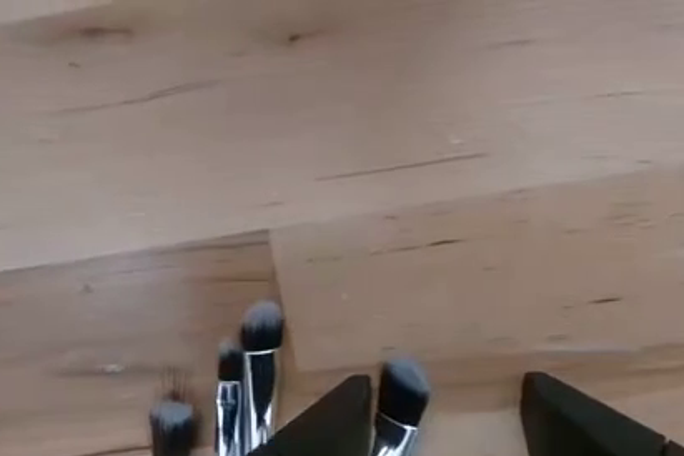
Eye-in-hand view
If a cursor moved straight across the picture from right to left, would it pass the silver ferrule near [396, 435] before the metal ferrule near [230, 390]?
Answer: yes
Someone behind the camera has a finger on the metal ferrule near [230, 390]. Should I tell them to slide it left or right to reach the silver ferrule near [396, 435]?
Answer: right
